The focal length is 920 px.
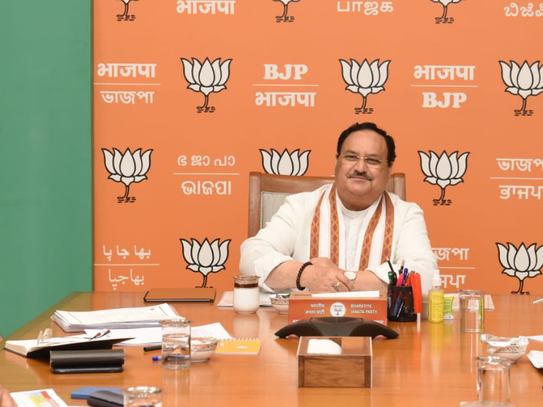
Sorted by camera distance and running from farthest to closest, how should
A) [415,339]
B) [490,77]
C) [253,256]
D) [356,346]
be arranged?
[490,77], [253,256], [415,339], [356,346]

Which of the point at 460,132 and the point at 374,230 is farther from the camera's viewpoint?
the point at 460,132

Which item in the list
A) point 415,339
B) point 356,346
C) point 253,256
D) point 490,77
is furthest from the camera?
point 490,77

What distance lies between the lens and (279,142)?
172 inches

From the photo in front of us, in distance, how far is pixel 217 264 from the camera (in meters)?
4.42

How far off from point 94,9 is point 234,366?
2.55 m

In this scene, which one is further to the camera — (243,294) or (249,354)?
(243,294)

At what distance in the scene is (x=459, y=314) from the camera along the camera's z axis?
2857 mm

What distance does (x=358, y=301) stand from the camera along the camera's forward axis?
8.51 feet

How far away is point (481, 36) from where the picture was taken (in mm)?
4248

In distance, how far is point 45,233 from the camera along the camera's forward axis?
4424mm

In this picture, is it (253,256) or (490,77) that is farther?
(490,77)

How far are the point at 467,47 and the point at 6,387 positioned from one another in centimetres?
287

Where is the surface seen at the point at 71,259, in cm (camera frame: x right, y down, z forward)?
(-94, 26, 443)

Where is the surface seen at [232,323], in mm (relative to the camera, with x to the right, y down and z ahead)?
(-114, 356, 2784)

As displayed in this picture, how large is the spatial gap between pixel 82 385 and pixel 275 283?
117 cm

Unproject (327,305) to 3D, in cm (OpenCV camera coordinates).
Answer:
(16, 29, 262)

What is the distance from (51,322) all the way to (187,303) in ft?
1.58

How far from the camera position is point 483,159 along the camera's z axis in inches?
169

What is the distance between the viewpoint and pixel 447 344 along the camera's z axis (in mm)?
2506

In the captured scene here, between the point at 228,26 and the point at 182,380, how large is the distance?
2.50 meters

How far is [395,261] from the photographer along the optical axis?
3.49 meters

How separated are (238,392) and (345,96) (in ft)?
8.15
